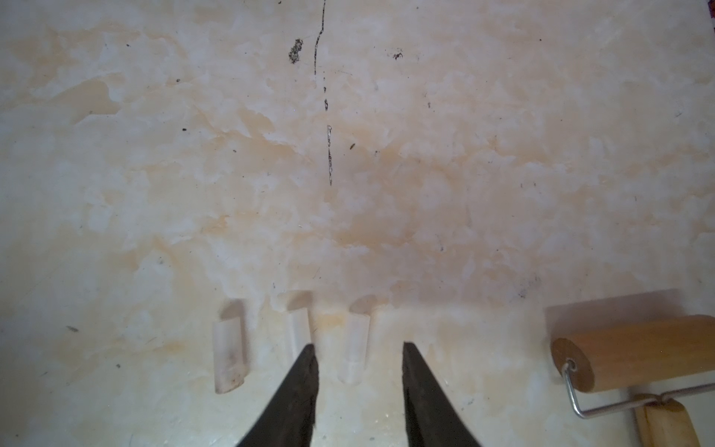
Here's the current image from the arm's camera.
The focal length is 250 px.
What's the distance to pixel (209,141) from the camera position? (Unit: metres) 0.174 m
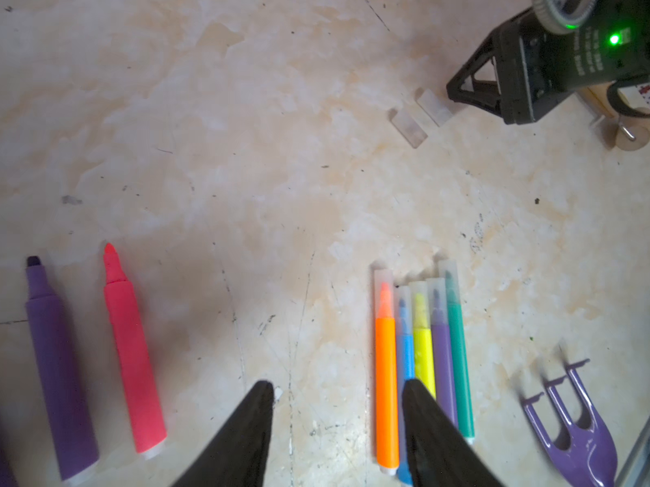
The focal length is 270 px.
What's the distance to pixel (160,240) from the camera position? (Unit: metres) 0.197 m
